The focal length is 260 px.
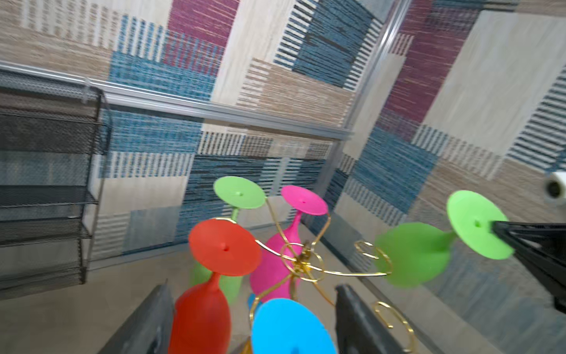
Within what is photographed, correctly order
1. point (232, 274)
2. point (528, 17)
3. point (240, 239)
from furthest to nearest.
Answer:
point (528, 17)
point (240, 239)
point (232, 274)

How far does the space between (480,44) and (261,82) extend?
583mm

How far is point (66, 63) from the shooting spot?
14.83 inches

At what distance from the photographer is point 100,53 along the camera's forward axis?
39.9cm

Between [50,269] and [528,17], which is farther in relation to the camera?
[528,17]

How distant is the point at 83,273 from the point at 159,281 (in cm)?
17.8

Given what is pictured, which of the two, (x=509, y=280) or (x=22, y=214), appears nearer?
(x=22, y=214)

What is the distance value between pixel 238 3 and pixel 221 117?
223mm

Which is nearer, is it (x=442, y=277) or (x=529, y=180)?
(x=529, y=180)

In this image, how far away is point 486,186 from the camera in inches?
29.14

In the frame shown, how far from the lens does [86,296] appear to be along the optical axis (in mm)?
507

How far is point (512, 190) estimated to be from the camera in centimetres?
70.8

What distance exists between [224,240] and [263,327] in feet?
0.284

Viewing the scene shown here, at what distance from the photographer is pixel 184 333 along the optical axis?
288mm

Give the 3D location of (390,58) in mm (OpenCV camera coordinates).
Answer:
(349, -370, 885)

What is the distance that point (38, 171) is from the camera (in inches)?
16.83

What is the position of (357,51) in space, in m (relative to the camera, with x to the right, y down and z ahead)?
(0.228, -0.374, 0.826)

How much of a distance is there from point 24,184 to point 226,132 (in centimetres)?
41.4

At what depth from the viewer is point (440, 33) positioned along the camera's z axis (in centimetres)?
78.3

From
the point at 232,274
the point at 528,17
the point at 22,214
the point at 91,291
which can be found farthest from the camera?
the point at 528,17

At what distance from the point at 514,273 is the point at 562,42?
0.501 metres

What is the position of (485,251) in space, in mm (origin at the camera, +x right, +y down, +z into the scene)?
(215, 72, 320)

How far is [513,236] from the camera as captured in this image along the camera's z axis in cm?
33.1
